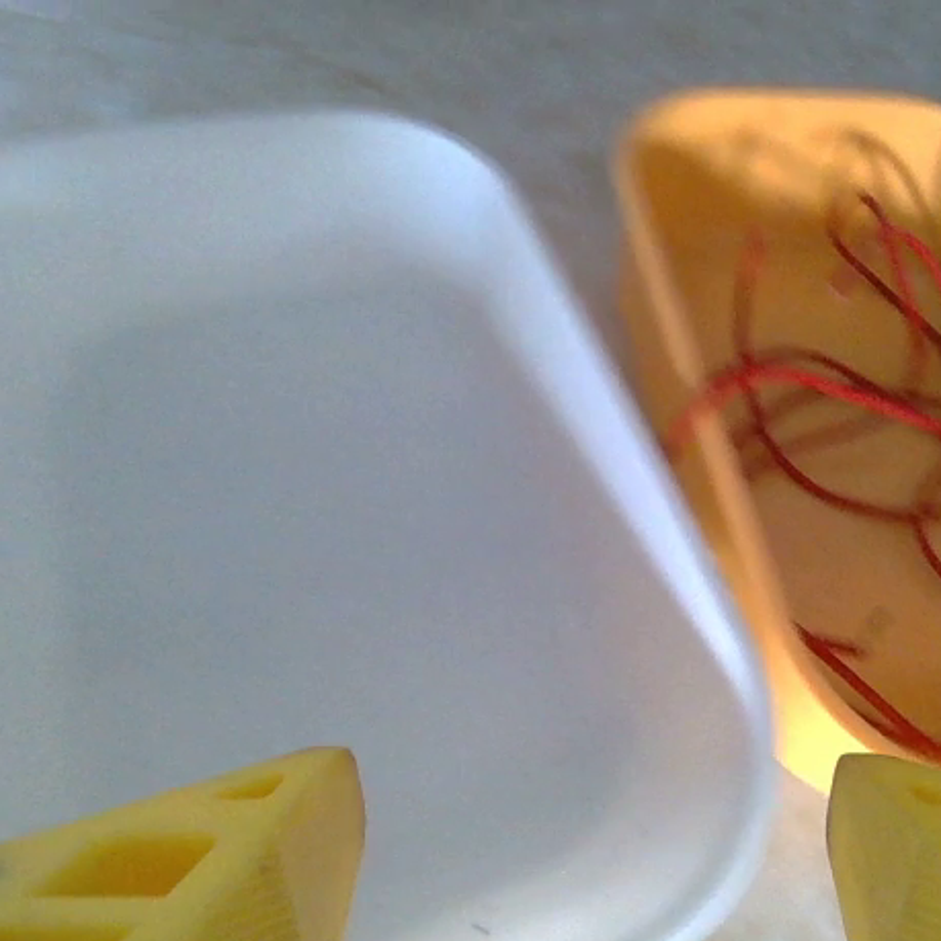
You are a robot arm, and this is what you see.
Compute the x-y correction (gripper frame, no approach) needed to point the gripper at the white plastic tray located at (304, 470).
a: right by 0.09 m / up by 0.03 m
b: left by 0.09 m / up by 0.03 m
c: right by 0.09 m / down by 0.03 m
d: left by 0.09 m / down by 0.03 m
d
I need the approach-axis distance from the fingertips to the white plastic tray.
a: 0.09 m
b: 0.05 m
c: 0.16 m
c
